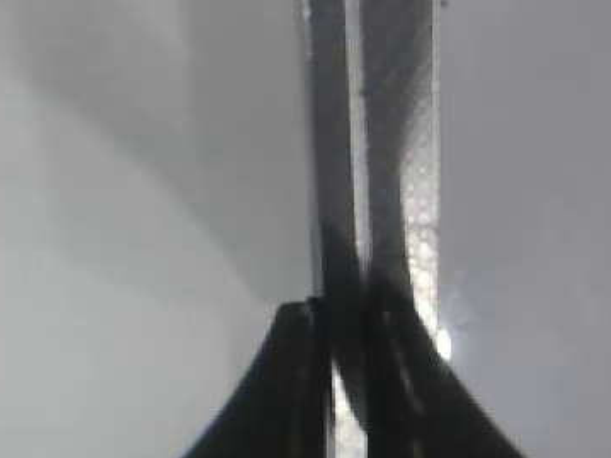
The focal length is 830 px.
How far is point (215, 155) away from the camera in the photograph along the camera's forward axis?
11.5cm

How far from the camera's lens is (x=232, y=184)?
118 millimetres

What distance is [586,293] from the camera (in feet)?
0.401

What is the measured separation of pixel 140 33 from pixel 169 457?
7.2 centimetres

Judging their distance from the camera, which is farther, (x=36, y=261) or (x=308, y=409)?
(x=36, y=261)

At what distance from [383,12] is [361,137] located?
17mm

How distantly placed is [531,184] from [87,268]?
64 millimetres

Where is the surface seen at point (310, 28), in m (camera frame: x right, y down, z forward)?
(0.001, -0.025, 0.104)

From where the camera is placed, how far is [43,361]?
132mm

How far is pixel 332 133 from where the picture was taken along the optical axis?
0.357 feet

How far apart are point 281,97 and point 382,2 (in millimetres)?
20

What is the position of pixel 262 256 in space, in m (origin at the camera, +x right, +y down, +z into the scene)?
(-0.006, 0.004, 0.123)

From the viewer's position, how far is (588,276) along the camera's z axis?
0.121 meters

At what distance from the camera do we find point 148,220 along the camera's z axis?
12.0cm

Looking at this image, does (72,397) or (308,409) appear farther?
(72,397)

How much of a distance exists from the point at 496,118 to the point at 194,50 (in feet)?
0.133

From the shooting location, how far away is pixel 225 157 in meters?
0.115

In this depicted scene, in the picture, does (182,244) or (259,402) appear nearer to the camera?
(259,402)

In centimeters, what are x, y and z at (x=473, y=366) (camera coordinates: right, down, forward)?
(2.6, 2.1, 12.9)

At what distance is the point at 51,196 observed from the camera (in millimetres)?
118
